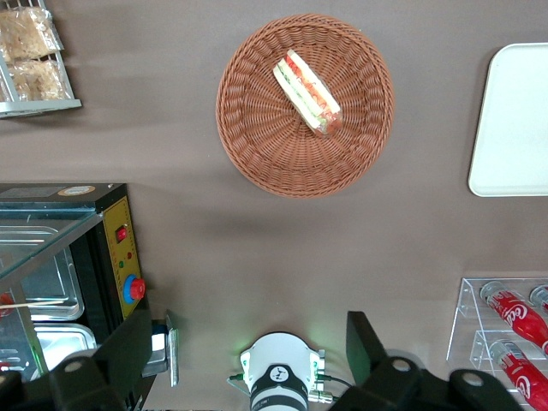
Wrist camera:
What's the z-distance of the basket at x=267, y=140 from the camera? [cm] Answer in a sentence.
The basket at x=267, y=140 is at a depth of 60.9 centimetres.

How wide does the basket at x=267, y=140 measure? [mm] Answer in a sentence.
The true width of the basket at x=267, y=140 is 292 millimetres.

